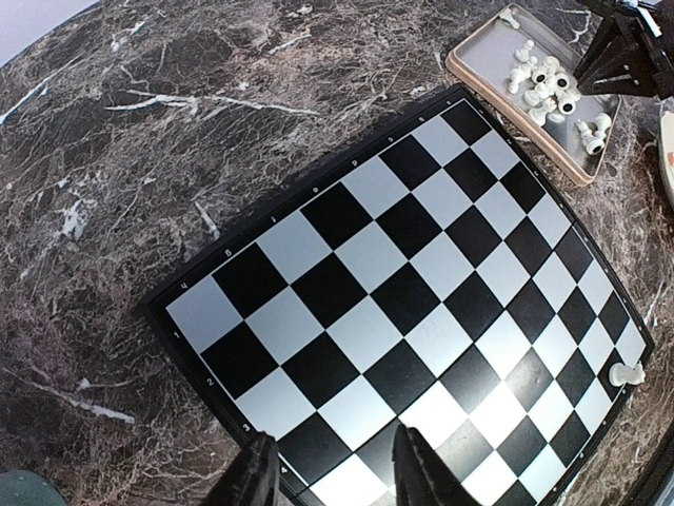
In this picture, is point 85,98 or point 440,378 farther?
point 85,98

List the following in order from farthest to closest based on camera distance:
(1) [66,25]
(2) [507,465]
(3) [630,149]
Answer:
(3) [630,149] > (1) [66,25] > (2) [507,465]

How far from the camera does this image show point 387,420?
7.29 inches

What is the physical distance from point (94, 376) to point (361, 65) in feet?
0.982

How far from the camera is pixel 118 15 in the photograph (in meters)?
0.262

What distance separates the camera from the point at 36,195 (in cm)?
21.1

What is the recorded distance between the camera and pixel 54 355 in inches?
7.34

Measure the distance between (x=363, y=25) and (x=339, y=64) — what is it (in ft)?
0.197

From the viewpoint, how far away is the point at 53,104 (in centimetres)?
23.1

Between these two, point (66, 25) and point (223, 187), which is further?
point (66, 25)

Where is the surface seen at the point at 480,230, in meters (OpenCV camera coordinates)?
(0.099, -0.016, 0.220)

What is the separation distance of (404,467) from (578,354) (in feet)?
0.684

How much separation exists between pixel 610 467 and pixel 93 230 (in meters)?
0.441

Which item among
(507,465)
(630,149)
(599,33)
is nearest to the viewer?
(507,465)

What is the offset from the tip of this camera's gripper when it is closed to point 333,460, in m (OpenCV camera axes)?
(0.001, 0.059, 0.084)

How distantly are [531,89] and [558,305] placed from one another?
20.7 centimetres

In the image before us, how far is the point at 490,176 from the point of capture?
0.232m

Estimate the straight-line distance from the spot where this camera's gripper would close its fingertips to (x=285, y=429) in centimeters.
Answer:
9.9

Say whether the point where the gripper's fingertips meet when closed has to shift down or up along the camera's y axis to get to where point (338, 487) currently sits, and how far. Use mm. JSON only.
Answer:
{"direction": "down", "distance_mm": 76}

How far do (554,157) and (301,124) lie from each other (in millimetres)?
211

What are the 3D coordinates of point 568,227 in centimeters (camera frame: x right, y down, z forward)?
(18.0, -2.0, 23.0)

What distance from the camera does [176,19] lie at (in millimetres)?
263

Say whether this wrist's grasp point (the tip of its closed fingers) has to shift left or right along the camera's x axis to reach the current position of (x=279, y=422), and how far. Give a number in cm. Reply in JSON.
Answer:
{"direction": "left", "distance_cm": 2.8}

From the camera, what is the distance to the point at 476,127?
24.2 centimetres

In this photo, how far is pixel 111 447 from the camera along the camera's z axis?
0.177 metres

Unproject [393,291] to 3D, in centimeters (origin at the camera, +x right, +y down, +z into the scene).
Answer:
(3.7, 2.1, 20.4)
